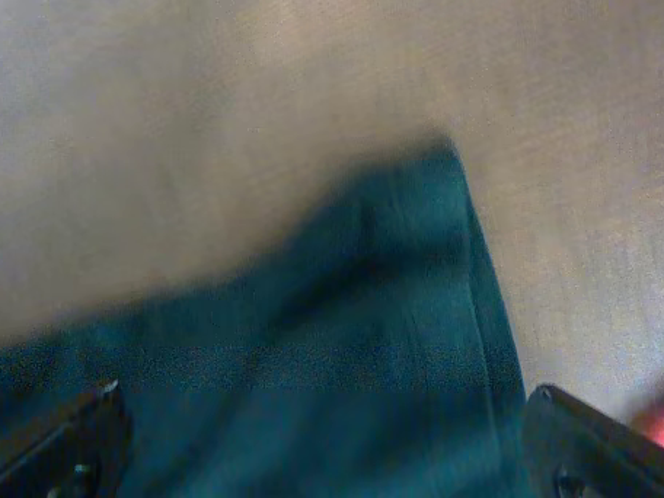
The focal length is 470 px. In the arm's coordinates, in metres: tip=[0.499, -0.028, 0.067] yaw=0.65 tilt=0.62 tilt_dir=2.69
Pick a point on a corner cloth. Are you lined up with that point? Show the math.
Corner cloth: pixel (358, 337)
Where the gripper would land if lowered vertically: (388, 359)
Gap right in the picture ≈ -0.010 m
Gap up in the picture ≈ 0.007 m
Picture right, in the arm's axes = (cos(yaw), sin(yaw)) = (cos(0.65), sin(0.65)) = (0.796, 0.605)
Picture up, in the arm's axes = (-sin(yaw), cos(yaw)) = (-0.605, 0.796)
Move = gap right * picture right + gap up * picture up = -0.010 * (0.796, 0.605) + 0.007 * (-0.605, 0.796) = (-0.012, 0.000) m
Goal = tip + move = (0.499, -0.028) + (-0.012, 0.000) = (0.487, -0.028) m
Distance to move = sqrt((-0.012)^2 + 0.000^2) = 0.012 m
Lined up (within 0.02 m)? 0.012 < 0.02, so yes
